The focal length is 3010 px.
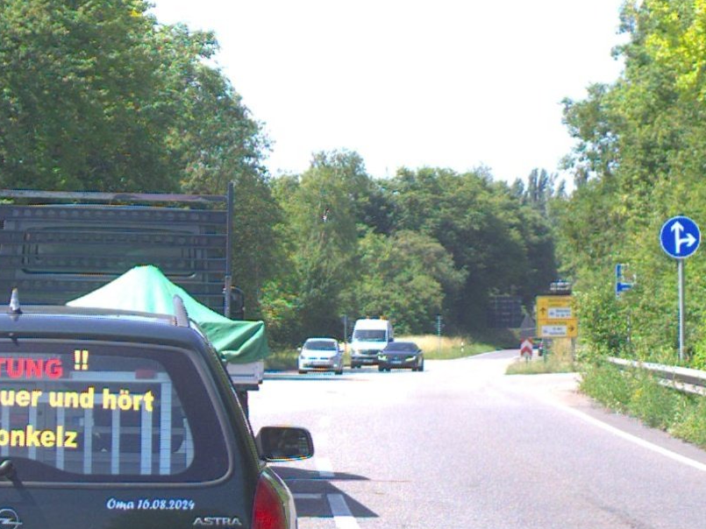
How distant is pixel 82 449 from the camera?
784cm

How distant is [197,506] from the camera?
7.82 meters

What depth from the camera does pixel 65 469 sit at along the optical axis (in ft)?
28.4

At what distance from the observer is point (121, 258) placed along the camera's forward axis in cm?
2487

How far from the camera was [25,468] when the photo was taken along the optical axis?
8.28 metres

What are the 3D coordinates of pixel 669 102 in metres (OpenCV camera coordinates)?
(7.94, -4.06, 76.17)

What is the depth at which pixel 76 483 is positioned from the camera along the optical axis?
327 inches

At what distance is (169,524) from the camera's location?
784 centimetres

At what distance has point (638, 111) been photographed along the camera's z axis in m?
80.6

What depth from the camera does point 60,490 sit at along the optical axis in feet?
25.8
